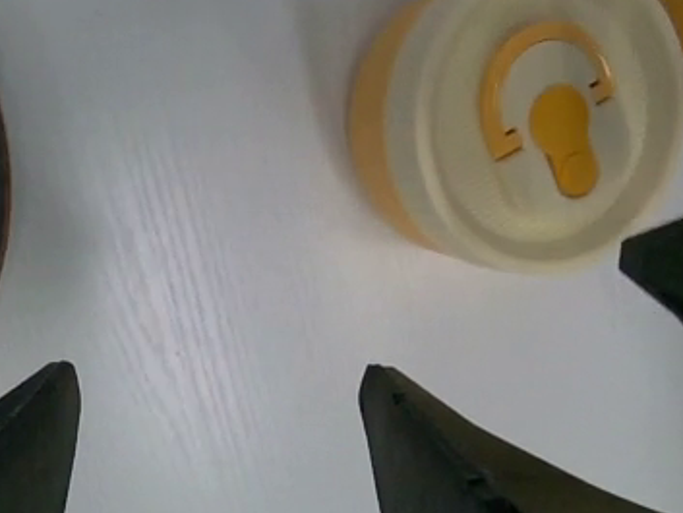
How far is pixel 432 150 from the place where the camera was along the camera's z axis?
0.269 meters

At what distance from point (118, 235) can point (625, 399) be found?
27.9cm

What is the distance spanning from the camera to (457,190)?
27.5cm

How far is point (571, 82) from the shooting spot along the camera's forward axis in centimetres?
28.6

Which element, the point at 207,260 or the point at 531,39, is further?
the point at 207,260

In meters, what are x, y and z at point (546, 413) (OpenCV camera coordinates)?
(0.101, 0.079, 0.392)

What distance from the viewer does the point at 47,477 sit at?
0.118 metres

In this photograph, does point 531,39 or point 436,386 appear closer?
point 531,39

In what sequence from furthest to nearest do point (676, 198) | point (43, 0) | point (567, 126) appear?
1. point (676, 198)
2. point (567, 126)
3. point (43, 0)

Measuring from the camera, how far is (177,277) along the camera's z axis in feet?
0.982

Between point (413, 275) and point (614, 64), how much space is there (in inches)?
4.57

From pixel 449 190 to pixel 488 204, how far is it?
0.63 inches

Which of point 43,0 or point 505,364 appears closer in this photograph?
point 43,0

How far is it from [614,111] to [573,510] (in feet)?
0.789

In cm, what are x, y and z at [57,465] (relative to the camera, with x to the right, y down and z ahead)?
(-4.9, 3.6, 12.4)

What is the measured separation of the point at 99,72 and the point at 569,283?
0.797ft

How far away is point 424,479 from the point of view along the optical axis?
0.361ft

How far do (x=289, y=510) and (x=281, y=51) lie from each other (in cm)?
19.9

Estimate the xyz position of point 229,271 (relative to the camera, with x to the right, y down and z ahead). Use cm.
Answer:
(-4.7, 0.6, 30.9)

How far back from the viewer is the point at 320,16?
31.1cm

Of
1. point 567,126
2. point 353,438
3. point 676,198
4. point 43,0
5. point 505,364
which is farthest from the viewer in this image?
point 676,198

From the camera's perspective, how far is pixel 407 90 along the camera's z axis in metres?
0.271

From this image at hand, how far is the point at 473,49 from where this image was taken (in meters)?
0.269
